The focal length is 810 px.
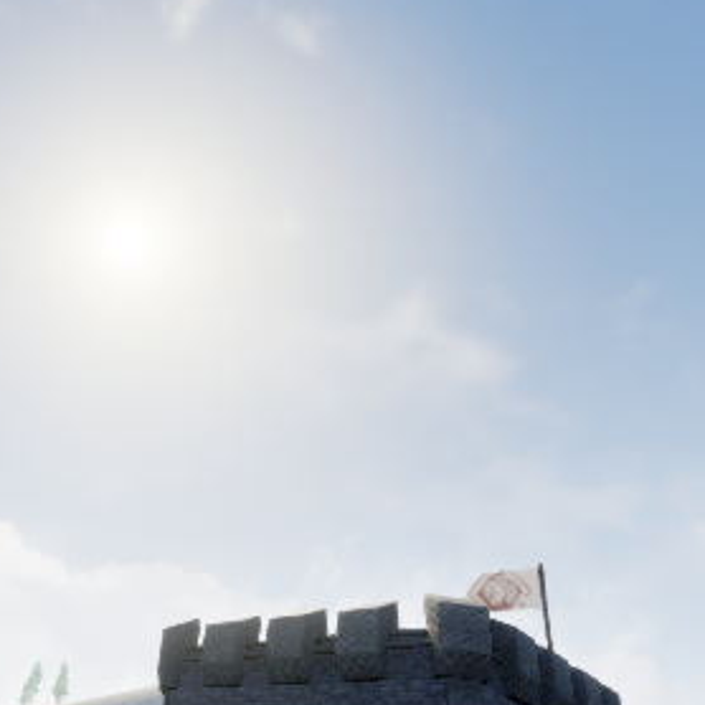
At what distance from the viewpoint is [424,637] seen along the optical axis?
23.6 metres

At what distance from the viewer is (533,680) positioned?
24951 mm

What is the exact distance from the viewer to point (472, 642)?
22.9 m

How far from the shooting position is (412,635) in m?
23.9

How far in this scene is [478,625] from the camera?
23231 millimetres

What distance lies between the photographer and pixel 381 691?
23.5 m

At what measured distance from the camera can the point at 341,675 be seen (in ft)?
78.6

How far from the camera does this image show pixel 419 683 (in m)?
23.1

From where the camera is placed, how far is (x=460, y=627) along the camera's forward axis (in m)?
23.1

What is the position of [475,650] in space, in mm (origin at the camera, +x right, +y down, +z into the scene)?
(2788, 7721, 22849)
